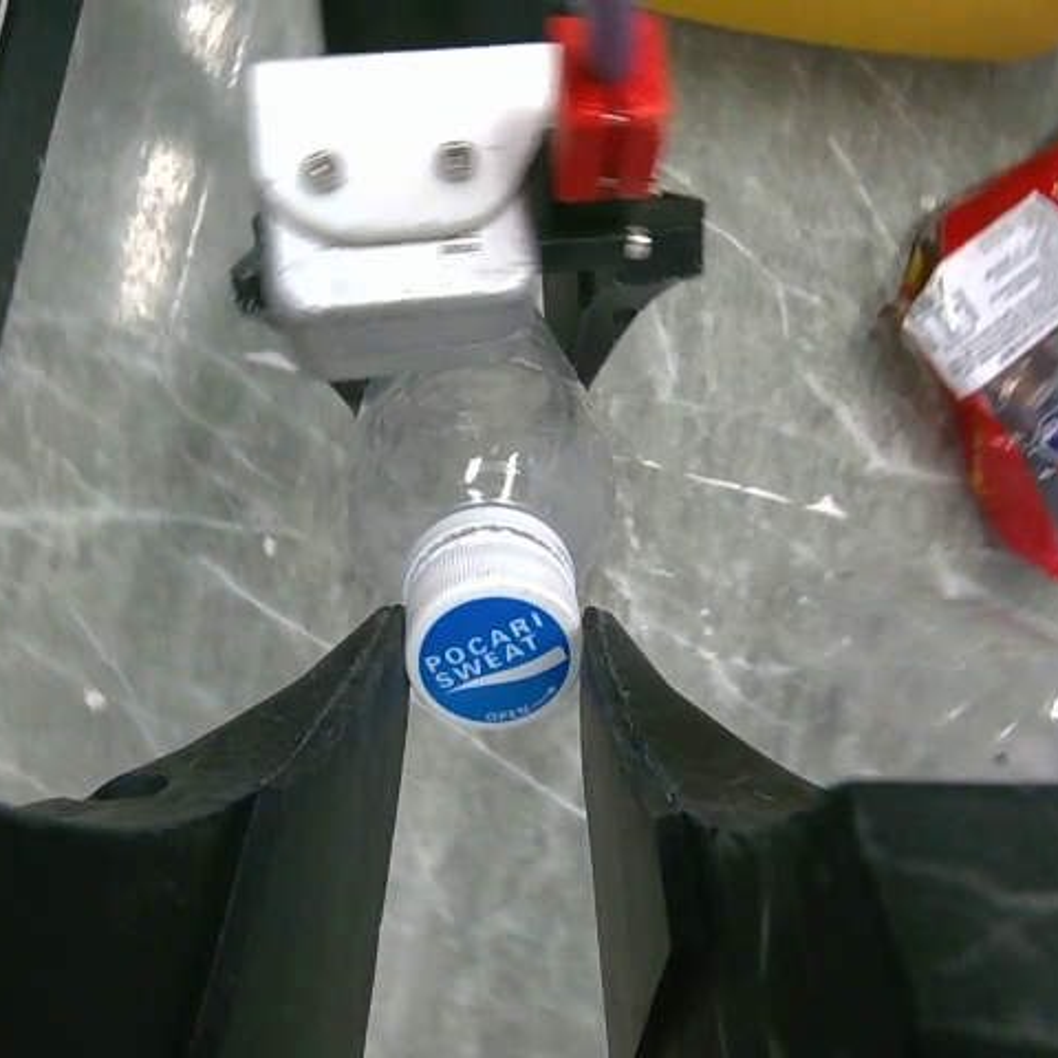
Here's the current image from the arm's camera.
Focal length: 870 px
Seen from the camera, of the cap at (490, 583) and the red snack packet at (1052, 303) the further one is the red snack packet.
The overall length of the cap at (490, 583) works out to 38 millimetres.
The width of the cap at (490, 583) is 27 millimetres.
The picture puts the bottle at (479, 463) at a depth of 169 millimetres.
